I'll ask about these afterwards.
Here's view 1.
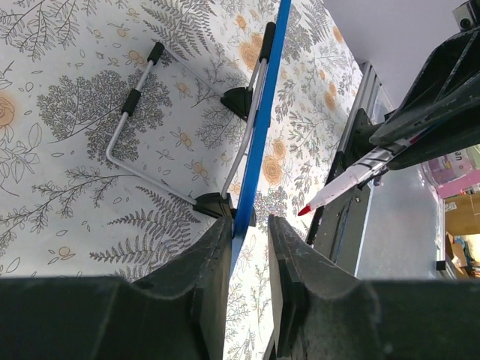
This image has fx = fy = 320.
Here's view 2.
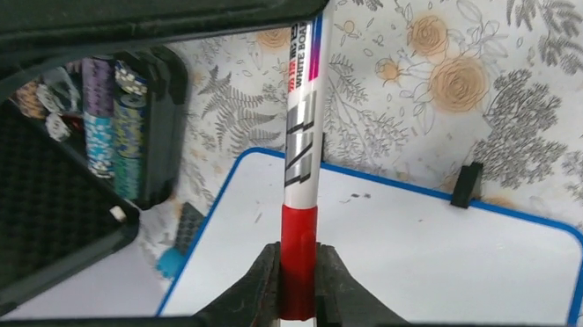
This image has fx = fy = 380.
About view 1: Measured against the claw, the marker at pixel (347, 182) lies right.
